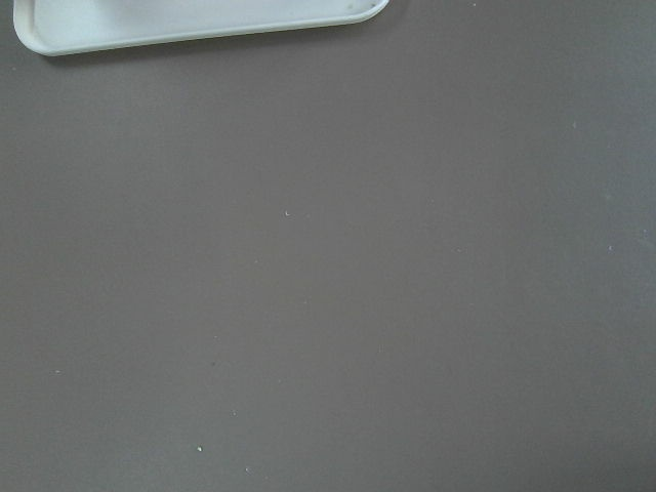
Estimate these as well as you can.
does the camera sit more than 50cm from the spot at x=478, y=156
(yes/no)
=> no
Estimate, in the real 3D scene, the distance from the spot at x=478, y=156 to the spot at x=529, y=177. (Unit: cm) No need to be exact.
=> roughly 4cm
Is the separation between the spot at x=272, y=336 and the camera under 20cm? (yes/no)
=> no
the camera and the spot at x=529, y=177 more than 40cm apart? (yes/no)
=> no
